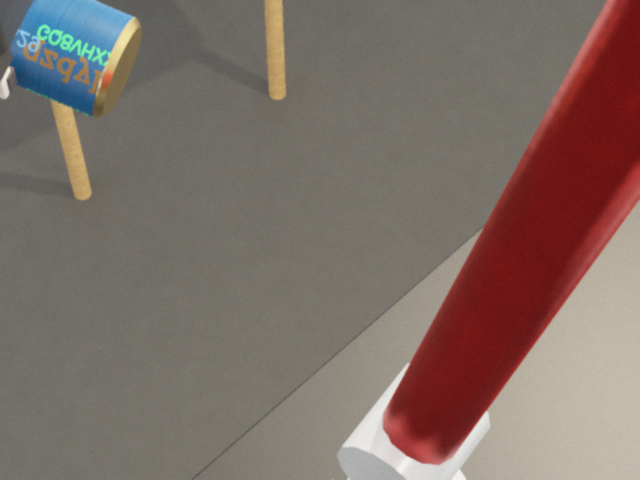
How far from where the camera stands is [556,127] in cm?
57.8

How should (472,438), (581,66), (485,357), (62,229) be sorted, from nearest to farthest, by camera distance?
(581,66) → (485,357) → (472,438) → (62,229)

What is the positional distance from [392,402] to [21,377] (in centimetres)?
133.1

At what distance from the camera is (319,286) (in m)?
2.197

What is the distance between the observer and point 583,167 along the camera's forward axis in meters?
0.575

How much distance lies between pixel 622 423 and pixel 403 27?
1.524 meters

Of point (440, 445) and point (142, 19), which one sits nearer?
point (440, 445)

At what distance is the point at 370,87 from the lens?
2.428m

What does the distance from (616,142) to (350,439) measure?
405mm

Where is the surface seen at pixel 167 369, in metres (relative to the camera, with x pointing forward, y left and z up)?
(2.114, 0.229, -0.195)

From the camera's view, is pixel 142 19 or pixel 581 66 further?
pixel 142 19

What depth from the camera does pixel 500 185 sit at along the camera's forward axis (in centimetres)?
230.7

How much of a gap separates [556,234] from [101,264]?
1.664 m

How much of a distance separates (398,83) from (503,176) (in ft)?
0.861

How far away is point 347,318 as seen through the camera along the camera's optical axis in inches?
85.18

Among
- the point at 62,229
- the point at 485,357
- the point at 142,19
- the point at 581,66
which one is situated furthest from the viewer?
the point at 142,19

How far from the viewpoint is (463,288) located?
0.714 metres

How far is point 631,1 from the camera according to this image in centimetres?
50.1

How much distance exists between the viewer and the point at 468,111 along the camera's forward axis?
7.864 ft

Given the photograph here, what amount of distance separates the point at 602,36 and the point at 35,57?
1.342ft

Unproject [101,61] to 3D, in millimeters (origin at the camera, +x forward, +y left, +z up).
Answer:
(826, 128, 105)

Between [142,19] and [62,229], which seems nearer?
[62,229]

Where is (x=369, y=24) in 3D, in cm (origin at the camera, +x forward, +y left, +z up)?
(251.2, -8.8, 38.5)
